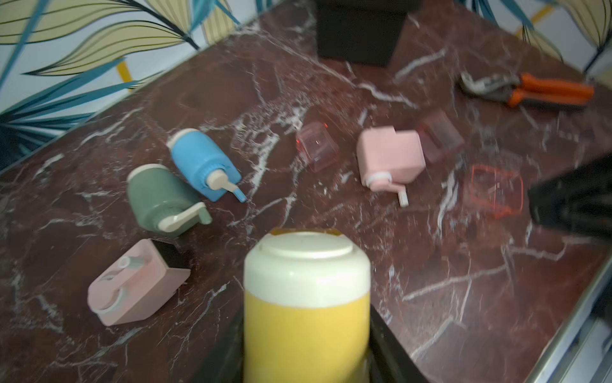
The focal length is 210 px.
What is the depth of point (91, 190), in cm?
35.2
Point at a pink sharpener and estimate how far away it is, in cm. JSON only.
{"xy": [137, 285], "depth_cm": 23.5}
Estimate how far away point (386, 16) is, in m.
0.327
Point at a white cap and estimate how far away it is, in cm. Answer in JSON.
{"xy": [304, 269], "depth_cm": 6.9}
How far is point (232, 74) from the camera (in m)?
0.427
